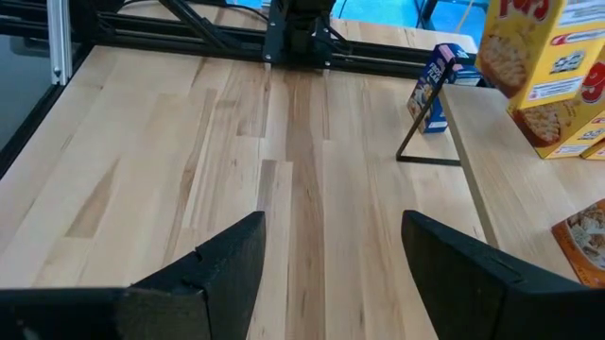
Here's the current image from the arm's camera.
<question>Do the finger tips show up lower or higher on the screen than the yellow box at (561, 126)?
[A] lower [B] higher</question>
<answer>[A]</answer>
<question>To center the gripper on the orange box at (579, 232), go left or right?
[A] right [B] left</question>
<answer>[A]</answer>
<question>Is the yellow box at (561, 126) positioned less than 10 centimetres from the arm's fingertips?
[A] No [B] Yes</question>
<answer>[A]</answer>
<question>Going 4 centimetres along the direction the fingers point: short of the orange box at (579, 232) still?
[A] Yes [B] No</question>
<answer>[A]</answer>
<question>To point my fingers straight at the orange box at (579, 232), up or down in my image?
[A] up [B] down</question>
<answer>[B]</answer>
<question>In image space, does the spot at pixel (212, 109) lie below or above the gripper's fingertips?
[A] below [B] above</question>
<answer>[B]</answer>
